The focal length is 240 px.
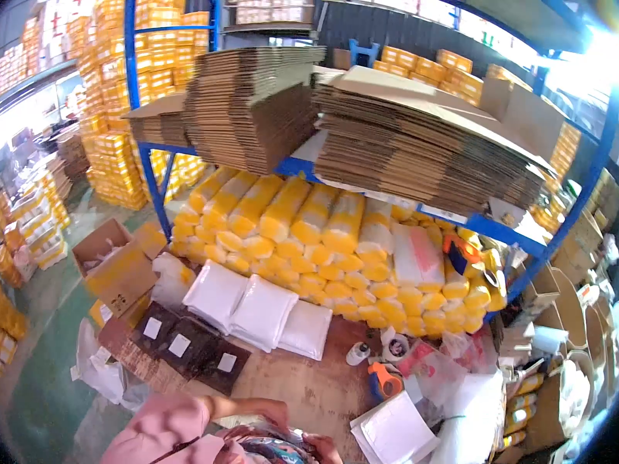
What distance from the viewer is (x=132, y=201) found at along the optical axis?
198.7cm

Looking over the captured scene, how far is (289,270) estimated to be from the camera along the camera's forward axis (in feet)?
2.61

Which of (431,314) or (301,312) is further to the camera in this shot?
(301,312)

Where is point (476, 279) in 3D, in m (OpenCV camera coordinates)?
(0.543, 0.154, 0.623)

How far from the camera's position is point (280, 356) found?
29.95 inches

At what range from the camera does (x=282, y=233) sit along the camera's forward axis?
68.2cm

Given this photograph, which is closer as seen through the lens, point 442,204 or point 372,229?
point 442,204

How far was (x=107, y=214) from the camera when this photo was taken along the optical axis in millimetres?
2163

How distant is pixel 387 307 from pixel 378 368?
0.740ft

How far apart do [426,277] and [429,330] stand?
0.29 m

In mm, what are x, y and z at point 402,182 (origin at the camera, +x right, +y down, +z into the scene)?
(181, -94, 429)

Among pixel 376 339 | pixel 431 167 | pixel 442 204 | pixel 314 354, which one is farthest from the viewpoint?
pixel 376 339

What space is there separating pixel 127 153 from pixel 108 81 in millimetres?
2756

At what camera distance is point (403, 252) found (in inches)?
25.64

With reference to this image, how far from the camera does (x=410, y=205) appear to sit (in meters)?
0.54

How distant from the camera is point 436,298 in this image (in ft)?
2.22

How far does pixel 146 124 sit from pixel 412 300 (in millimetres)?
1027

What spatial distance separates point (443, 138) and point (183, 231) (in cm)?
88.2

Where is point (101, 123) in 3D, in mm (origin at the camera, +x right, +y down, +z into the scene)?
(-2091, -1112, 1519)

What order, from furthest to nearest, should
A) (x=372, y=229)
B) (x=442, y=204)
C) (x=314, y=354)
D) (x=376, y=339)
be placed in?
(x=376, y=339) → (x=314, y=354) → (x=372, y=229) → (x=442, y=204)

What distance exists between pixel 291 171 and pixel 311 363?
2.108 ft

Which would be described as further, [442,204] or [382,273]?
[382,273]

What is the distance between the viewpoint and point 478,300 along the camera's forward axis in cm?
61.6
